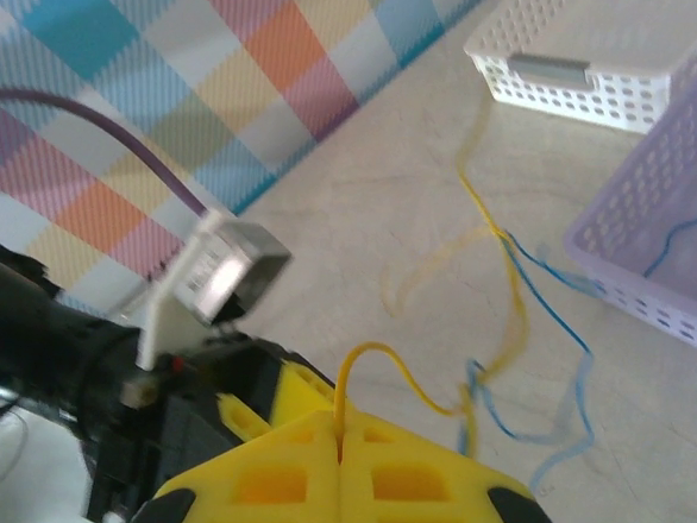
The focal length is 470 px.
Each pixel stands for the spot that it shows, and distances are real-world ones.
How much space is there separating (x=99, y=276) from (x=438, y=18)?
64.7 centimetres

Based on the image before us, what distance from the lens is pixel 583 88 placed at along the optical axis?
420 mm

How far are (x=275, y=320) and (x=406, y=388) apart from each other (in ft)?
0.62

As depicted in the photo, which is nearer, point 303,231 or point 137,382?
point 137,382

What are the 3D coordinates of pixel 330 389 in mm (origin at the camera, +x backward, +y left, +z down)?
(-240, 10, 66)

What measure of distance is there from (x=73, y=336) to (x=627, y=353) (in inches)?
14.17

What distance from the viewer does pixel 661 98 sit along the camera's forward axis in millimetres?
376

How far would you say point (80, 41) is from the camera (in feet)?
1.70

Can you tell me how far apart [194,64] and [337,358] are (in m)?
0.41

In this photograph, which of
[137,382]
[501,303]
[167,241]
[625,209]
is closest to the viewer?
[137,382]

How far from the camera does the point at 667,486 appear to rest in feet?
0.97

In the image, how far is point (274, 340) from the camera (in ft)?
1.72

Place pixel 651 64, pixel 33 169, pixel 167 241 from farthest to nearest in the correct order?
pixel 167 241
pixel 33 169
pixel 651 64

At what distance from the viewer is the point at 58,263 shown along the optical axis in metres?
0.65

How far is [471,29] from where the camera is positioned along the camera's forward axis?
0.64 metres

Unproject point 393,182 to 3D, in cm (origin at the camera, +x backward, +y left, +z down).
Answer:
(-56.3, -5.3, -9.5)

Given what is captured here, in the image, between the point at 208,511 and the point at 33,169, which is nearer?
the point at 208,511

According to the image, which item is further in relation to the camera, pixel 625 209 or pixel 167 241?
pixel 167 241

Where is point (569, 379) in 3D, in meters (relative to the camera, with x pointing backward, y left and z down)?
(-0.354, -0.165, 0.089)

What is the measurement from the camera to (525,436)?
0.35 m

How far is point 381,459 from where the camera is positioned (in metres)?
0.07

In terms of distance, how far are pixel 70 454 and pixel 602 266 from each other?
2.129ft

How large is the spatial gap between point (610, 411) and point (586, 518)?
0.07 m
